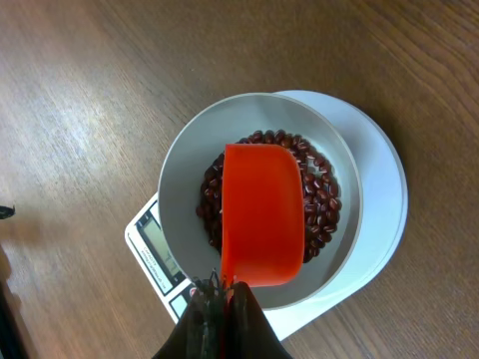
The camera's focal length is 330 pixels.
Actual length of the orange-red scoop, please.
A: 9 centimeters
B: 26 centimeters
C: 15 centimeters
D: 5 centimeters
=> D
